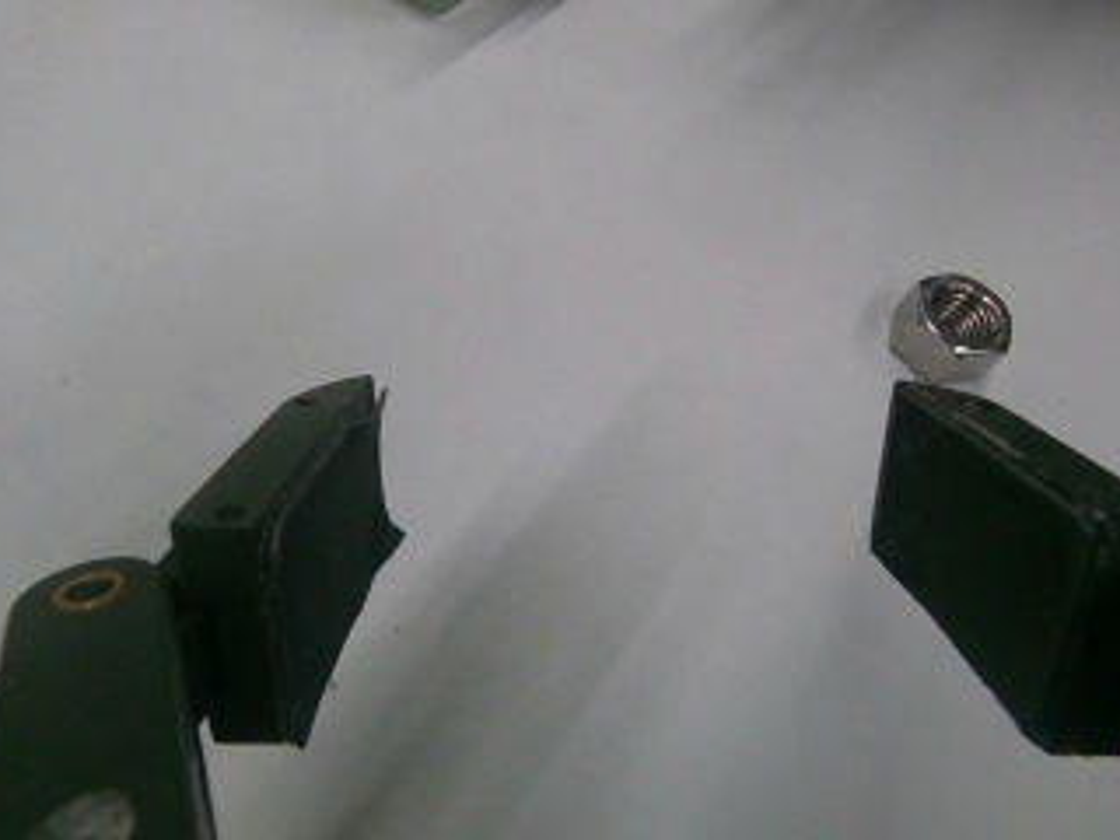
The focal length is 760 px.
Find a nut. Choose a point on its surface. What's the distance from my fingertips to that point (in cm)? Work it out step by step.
Where the fingertips would meet: pixel (620, 434), depth ≈ 11.2 cm
Nut: pixel (953, 320), depth ≈ 16.0 cm
Forward = object depth − fingertip depth = 16.0 − 11.2 = 4.8 cm
Right of the fingertips ≈ 7.5 cm
Down from the fingertips ≈ -2.3 cm
Total distance = √(forward² + right² + down²) = √(4.8² + 7.5² + (-2.3)²) = 9.2 cm
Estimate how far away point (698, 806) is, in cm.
12.1
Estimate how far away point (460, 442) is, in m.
0.146
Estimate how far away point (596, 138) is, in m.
0.192
